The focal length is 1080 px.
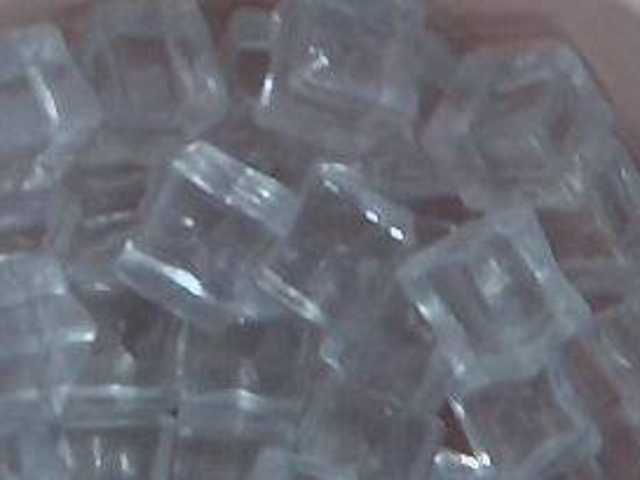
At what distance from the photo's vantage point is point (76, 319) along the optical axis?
0.610ft

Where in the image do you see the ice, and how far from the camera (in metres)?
(308, 251), 0.189 metres

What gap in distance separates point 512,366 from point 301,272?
0.041 metres

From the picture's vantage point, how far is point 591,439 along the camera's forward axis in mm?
198

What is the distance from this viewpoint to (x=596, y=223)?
186mm

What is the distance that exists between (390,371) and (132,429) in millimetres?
46

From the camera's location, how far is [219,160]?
0.181m

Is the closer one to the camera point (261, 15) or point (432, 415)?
point (261, 15)

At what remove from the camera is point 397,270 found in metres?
0.189

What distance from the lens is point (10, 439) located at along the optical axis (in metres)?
0.187

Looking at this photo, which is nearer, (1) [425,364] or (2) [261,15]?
(2) [261,15]

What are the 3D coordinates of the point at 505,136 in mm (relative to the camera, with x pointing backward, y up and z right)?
(-179, 17, 31)

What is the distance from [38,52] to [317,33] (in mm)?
44

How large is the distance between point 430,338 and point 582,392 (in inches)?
1.14

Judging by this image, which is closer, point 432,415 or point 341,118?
point 341,118

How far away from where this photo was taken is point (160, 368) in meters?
0.196

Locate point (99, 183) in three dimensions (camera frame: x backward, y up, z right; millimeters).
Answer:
(-184, 10, -37)

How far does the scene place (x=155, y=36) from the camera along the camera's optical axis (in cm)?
17.3
